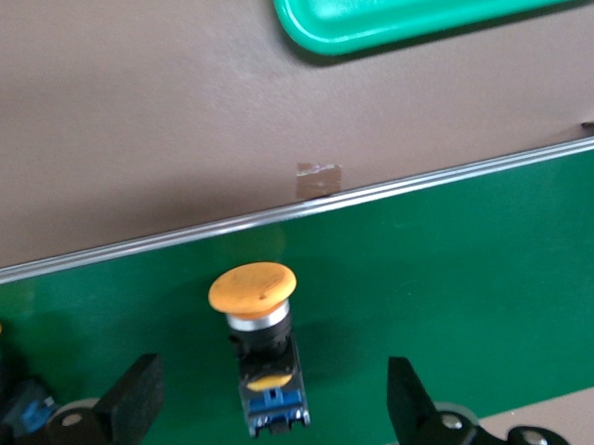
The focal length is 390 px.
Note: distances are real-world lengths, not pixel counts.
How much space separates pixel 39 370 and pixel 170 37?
0.628ft

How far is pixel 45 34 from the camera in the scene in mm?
218

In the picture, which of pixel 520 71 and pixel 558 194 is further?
pixel 520 71

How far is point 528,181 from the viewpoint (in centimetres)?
19.4

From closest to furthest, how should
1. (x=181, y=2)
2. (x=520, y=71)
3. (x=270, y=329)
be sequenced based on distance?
(x=270, y=329) → (x=181, y=2) → (x=520, y=71)

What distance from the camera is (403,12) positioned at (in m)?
0.224

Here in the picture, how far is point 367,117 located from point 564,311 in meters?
0.163

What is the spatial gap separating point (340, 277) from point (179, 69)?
6.07 inches

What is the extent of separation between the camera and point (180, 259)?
7.27 inches

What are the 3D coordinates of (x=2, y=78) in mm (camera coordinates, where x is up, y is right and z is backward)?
(82, -167, -221)

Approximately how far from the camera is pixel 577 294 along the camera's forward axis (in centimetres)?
21.4

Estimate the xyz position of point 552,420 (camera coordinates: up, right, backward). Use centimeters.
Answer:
(-17.3, 22.3, -32.6)

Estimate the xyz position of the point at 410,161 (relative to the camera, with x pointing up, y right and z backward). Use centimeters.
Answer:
(4.1, 7.6, -25.8)

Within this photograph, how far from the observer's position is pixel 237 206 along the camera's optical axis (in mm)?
253

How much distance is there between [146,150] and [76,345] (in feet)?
0.384

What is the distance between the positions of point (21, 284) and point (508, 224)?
24.1 centimetres

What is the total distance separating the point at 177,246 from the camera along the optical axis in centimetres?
18.3

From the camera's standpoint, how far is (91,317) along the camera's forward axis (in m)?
0.186

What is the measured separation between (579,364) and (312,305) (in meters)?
0.168

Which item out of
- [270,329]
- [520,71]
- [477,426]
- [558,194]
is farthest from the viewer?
[520,71]

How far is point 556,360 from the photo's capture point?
22.1 centimetres

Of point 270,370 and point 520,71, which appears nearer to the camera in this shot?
point 270,370
